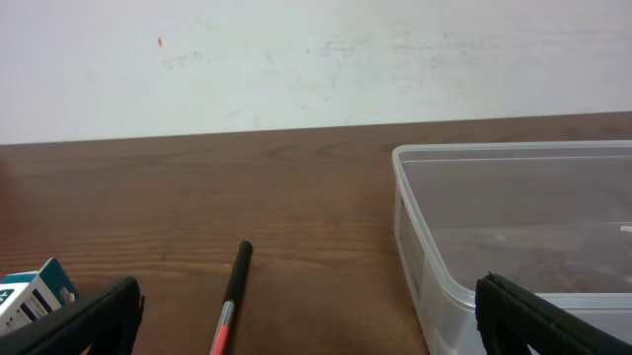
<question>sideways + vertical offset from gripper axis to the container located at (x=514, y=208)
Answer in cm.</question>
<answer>right: 21.6, down: 11.1</answer>
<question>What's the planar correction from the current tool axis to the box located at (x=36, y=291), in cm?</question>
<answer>left: 19.2, down: 9.3</answer>
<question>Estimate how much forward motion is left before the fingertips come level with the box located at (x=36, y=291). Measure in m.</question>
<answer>0.089</answer>
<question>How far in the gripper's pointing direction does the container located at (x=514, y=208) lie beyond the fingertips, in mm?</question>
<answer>228</answer>
